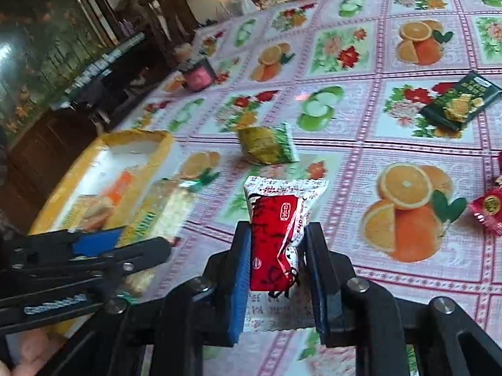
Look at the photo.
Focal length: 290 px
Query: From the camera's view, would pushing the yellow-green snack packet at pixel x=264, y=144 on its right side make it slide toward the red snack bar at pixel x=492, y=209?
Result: no
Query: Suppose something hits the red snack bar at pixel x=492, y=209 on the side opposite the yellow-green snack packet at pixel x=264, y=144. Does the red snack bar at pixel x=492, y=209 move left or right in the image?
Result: left
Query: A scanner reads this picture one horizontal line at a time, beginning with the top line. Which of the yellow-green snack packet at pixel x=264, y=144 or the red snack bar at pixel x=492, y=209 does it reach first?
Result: the yellow-green snack packet
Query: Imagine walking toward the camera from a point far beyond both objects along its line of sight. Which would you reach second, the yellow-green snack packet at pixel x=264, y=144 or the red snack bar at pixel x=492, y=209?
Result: the red snack bar
